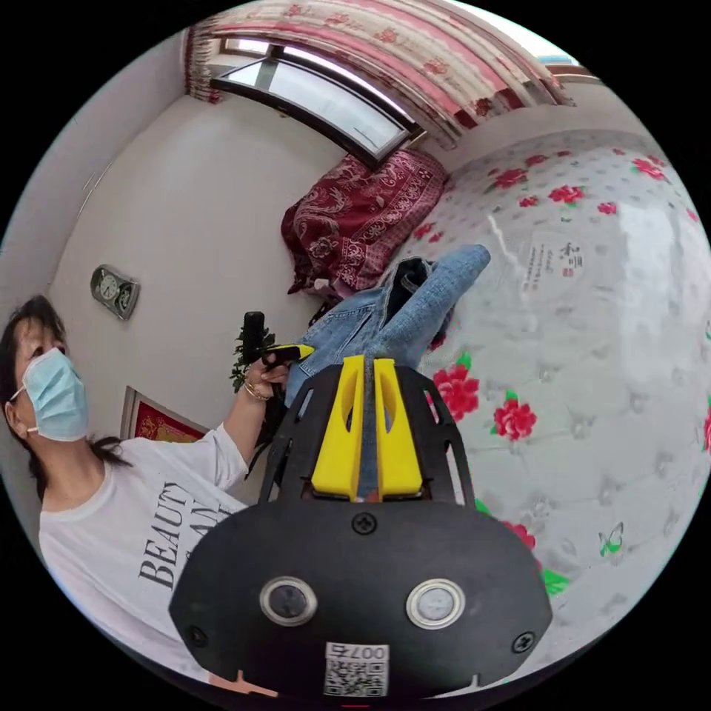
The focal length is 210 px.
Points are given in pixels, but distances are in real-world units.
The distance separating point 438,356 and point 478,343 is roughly 5 inches.
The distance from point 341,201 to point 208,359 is 55 inches.
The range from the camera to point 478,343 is 19 inches.
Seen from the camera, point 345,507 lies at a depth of 2 inches.
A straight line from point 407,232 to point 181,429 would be 91 inches long.
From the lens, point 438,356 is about 22 inches away.
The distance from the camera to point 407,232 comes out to 43 inches.
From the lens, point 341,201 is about 40 inches away.
